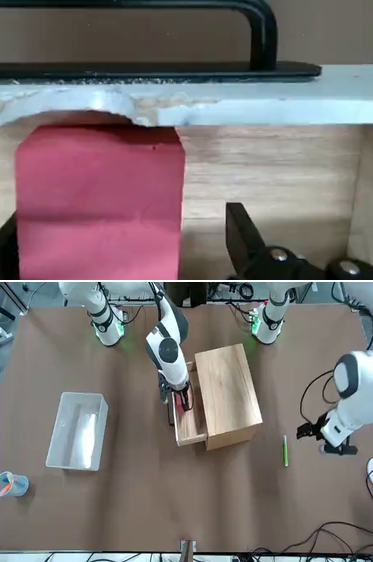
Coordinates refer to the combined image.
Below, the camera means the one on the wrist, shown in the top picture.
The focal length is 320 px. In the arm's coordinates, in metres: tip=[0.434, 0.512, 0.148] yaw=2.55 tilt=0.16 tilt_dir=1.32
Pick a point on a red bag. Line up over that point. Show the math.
Red bag: at (99, 202)
Where the gripper would land: (134, 204)
Gap right in the image ≈ -0.011 m
Gap up in the image ≈ 0.027 m
Image right, in the arm's axes = (cos(yaw), sin(yaw)) = (cos(2.55), sin(2.55)) = (-0.830, 0.558)
Image up, in the arm's axes = (-sin(yaw), cos(yaw)) = (-0.558, -0.830)
Move = gap right × image right + gap up × image up = -0.011 × (-0.830, 0.558) + 0.027 × (-0.558, -0.830) = (-0.006, -0.029) m
New position = tip + move = (0.434, 0.512) + (-0.006, -0.029) = (0.428, 0.483) m
Distance to move = √((-0.006)² + (-0.029)²) = 0.030 m
Lined up before moving (within 0.02 m)? 0.030 ≥ 0.02, so no
